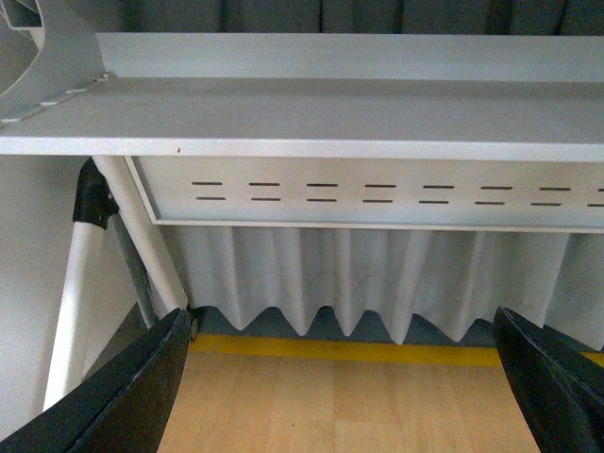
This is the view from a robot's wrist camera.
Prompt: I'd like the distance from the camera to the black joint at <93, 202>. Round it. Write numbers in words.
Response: Fifty-four centimetres.

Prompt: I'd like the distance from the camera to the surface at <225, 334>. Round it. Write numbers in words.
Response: Eighty-seven centimetres.

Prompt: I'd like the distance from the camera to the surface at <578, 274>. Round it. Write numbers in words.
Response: Seventy centimetres.

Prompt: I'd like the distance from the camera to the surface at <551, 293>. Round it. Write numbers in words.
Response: Sixty-nine centimetres.

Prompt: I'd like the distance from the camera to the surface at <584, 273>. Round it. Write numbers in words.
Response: Seventy centimetres.

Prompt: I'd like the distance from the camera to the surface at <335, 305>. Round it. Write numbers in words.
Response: Seventy-nine centimetres.

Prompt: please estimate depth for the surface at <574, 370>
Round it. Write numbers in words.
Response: Seven centimetres.

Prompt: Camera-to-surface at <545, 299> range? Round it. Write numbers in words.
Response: Sixty-nine centimetres.

